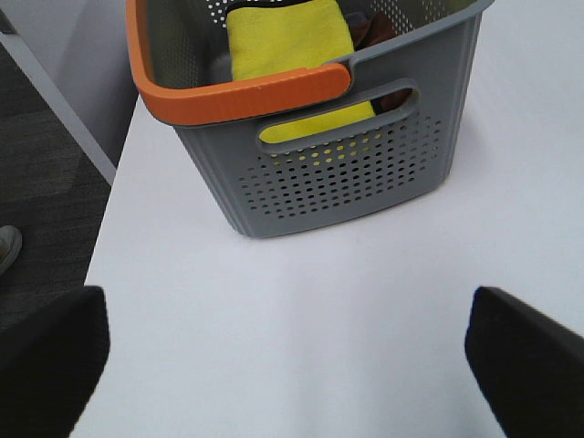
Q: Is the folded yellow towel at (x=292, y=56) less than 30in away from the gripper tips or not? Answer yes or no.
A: yes
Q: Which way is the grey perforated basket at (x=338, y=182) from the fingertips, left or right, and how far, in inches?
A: 1.7in right
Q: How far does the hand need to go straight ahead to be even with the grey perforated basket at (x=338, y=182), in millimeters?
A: 260mm
